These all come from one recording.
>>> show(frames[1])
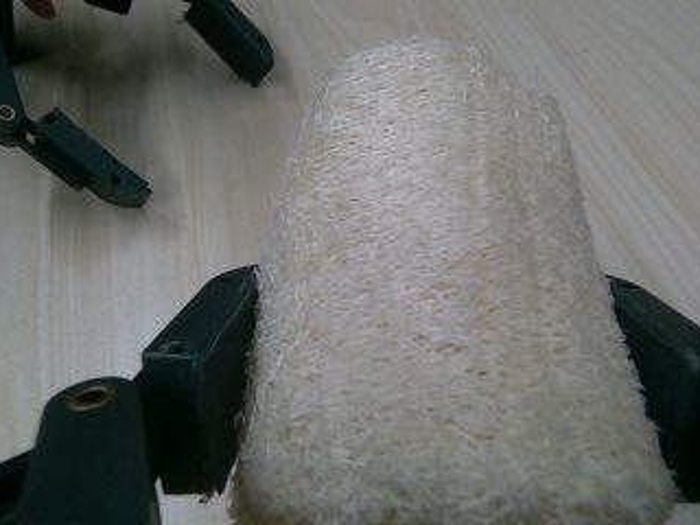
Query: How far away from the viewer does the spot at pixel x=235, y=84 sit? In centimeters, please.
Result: 22.7 cm
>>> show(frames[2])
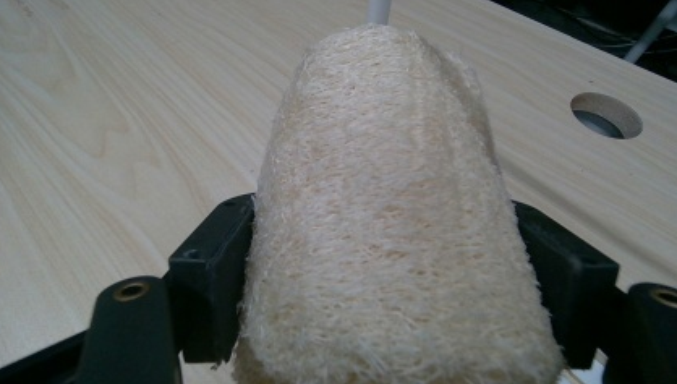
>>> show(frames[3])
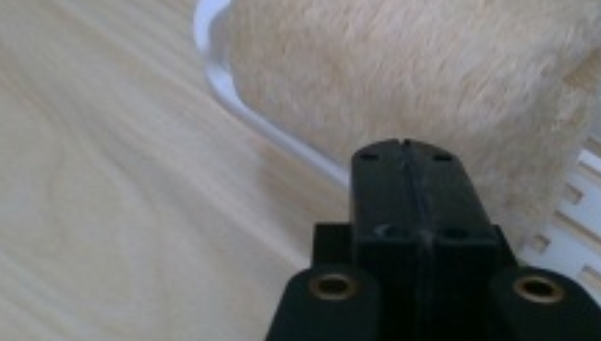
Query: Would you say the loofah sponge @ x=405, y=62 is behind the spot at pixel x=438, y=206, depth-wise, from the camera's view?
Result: Yep
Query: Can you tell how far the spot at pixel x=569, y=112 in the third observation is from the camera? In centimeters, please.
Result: 12.7 cm
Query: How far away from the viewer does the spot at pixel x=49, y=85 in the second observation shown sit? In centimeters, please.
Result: 24.9 cm
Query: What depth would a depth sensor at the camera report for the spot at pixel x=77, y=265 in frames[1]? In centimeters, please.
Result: 18.0 cm
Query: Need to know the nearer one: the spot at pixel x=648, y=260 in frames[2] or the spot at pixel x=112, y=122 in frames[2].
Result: The spot at pixel x=648, y=260 in frames[2]
